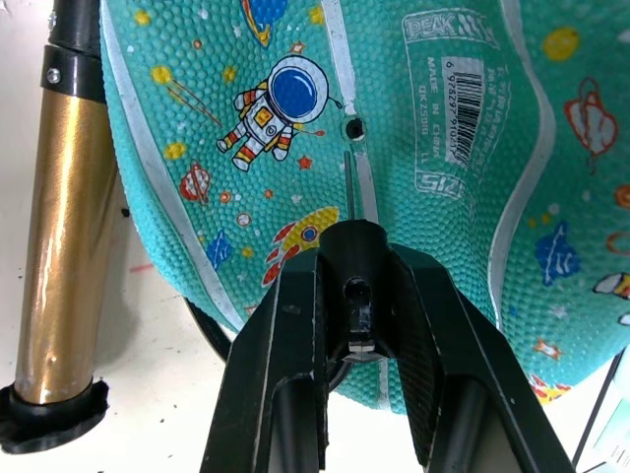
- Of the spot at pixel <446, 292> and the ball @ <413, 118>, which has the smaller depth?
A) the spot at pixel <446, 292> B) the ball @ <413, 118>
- A
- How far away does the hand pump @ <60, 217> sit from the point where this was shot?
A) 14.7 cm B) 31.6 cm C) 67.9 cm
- A
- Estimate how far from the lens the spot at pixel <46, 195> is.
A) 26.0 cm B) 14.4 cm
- B
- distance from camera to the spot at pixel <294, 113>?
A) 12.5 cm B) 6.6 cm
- A
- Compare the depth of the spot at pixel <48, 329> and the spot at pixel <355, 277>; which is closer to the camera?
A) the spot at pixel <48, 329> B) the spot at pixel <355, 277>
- B
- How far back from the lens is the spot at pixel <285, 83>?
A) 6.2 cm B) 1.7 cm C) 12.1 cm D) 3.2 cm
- C
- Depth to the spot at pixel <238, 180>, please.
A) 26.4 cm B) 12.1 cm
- B
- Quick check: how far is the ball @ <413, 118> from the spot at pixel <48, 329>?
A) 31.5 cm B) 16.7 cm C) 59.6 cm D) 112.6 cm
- B
